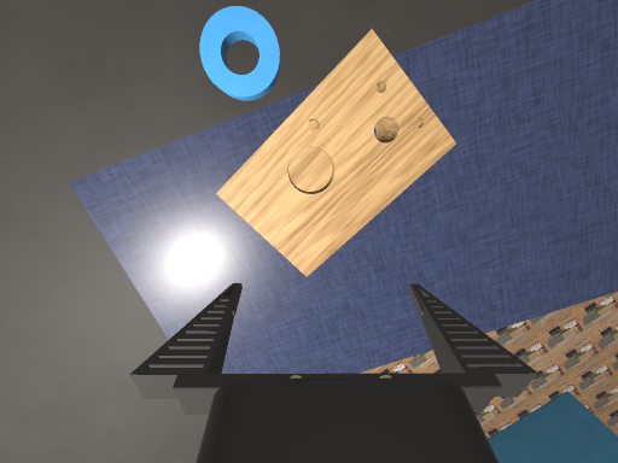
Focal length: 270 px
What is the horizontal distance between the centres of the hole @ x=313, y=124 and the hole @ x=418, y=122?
8.1cm
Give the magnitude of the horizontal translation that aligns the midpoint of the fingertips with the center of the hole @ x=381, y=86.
13.2cm
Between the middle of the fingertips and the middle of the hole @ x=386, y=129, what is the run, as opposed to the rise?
10.8cm
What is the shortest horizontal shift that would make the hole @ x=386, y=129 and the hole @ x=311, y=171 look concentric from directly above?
6.5cm
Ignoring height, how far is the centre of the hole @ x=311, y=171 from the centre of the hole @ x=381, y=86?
7.9cm
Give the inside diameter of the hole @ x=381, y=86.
0.8cm
